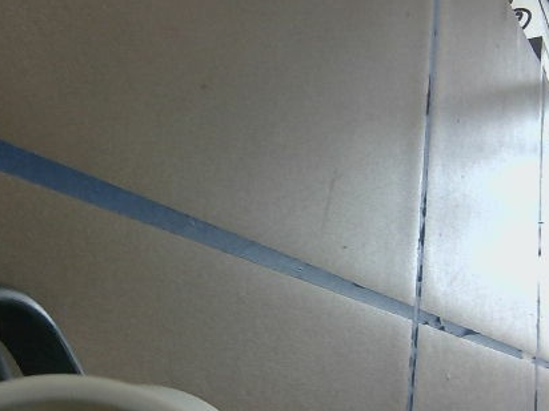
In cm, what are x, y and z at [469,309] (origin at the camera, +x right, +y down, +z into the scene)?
(17.6, 9.4, 57.1)

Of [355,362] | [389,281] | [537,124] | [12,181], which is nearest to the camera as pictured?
[12,181]

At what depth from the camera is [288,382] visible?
327 mm

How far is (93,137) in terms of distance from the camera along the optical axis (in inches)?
8.97

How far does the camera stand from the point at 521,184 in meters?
0.743

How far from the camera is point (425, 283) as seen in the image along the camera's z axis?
48.8cm

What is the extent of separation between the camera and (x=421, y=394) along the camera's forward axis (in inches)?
18.55

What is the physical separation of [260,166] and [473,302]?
343 mm

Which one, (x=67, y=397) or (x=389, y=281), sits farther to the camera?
(x=389, y=281)

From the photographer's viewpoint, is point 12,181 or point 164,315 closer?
point 12,181

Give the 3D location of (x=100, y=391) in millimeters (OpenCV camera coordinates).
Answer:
(-43, 46, 151)

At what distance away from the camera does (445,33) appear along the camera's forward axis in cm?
55.0

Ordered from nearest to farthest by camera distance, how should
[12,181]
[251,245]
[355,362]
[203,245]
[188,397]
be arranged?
[12,181] → [188,397] → [203,245] → [251,245] → [355,362]

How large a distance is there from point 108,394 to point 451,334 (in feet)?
1.405

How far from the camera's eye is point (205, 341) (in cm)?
27.5

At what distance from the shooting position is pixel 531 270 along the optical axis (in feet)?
2.493

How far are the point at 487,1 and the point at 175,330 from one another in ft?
1.793

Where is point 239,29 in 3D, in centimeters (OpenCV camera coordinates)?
(-1.8, -8.7, 30.5)

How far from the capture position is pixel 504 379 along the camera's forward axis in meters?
0.652

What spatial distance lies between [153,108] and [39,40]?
0.057m

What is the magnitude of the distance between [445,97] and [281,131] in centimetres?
26.0

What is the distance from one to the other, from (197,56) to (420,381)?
1.027 feet
